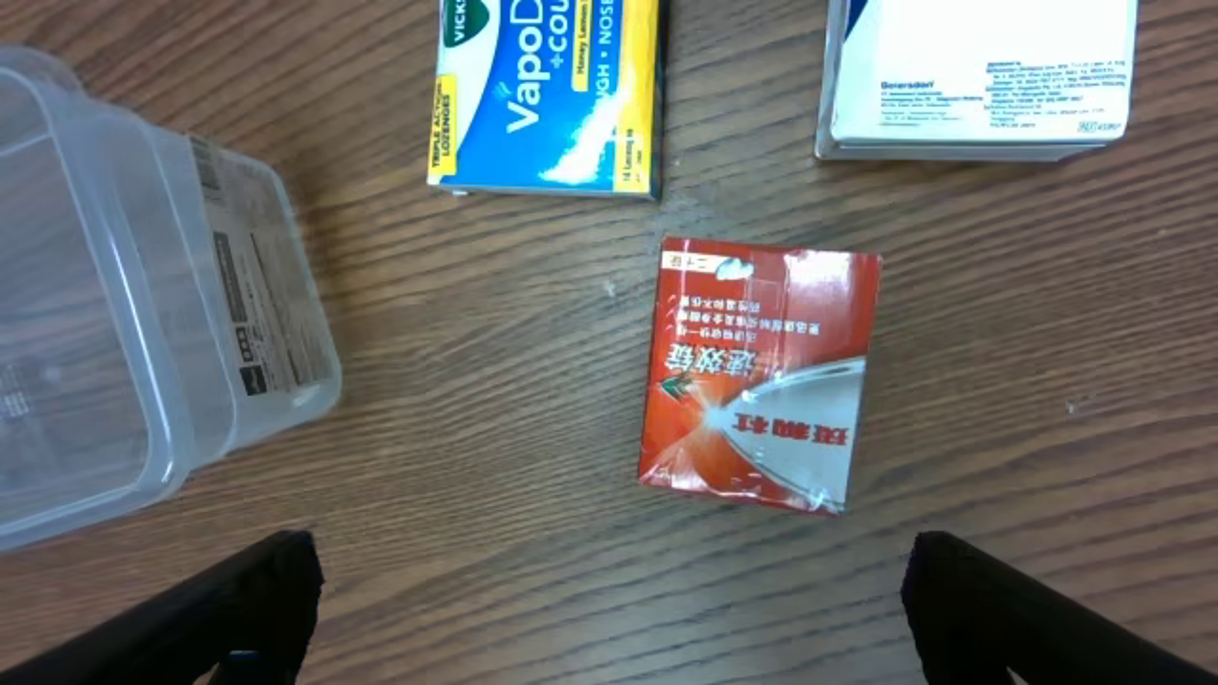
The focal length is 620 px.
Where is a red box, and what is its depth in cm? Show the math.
Position in the image: (764, 305)
Edges: (741, 500), (773, 247)
Apparent size = sqrt((773 - 741)^2 + (500 - 247)^2) = 255 px
True size: about 8.5 cm
Distance = focal length * true size / apparent size = 620 * 8.5 / 255 = 20.7 cm
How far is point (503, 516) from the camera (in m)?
0.257
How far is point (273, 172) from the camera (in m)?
0.254
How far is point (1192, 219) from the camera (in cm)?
20.1
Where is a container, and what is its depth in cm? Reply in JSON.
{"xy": [172, 360], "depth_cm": 17.1}
